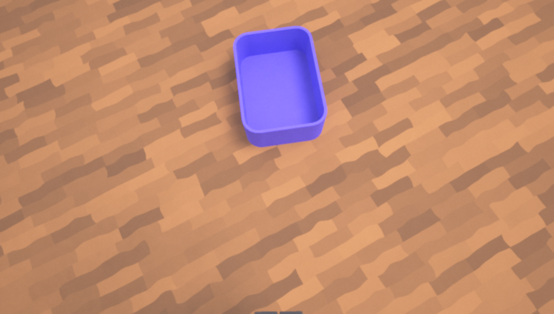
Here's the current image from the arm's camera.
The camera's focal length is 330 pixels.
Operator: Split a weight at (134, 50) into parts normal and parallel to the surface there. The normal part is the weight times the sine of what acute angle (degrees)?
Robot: 90°
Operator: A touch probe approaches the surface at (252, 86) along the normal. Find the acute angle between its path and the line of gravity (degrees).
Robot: 0°
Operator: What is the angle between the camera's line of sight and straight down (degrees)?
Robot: 18°
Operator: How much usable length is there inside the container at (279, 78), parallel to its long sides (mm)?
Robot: 67 mm
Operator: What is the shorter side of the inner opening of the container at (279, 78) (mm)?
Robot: 47 mm
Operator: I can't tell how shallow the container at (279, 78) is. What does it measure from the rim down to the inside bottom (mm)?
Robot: 23 mm
